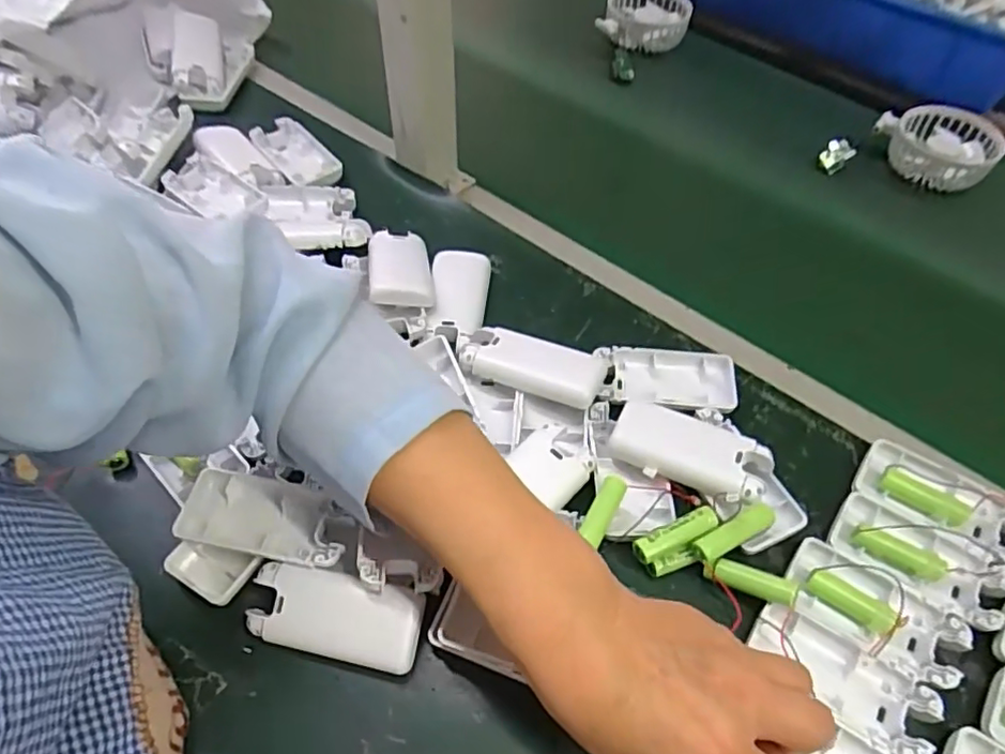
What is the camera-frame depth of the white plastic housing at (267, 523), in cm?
36.7
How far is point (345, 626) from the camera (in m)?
0.340
